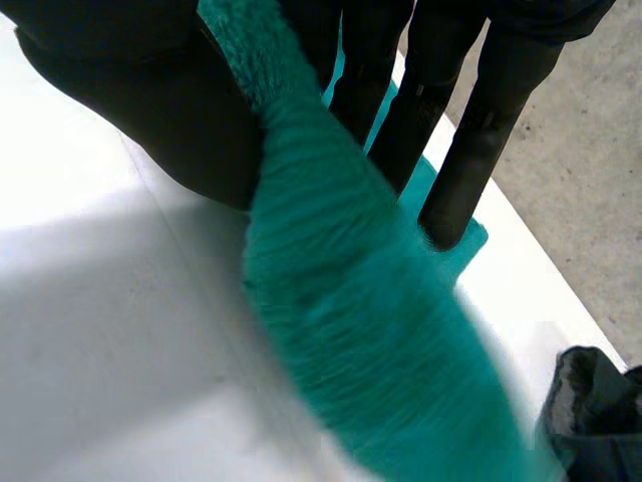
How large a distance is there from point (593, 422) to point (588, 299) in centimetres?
30.6

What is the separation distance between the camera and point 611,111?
1.612 feet

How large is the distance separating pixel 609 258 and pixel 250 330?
534 millimetres

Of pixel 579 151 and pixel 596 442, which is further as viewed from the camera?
pixel 579 151

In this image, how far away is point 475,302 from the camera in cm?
35.9

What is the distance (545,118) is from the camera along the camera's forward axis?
542 millimetres

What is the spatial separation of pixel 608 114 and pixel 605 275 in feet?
0.694

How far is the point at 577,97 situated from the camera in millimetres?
512

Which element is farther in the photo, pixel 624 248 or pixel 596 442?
pixel 624 248

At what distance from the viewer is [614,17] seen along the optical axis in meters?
0.467

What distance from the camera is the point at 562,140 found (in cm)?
53.4

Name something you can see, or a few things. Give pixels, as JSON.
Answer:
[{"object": "towel", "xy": [371, 340]}]

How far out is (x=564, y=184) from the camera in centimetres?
54.4

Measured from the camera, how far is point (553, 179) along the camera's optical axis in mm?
551

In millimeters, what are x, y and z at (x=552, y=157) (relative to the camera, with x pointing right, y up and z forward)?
(327, 112, 547)

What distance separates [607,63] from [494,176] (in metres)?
0.191

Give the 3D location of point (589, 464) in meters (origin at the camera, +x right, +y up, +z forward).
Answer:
(0.185, -0.154, 0.267)
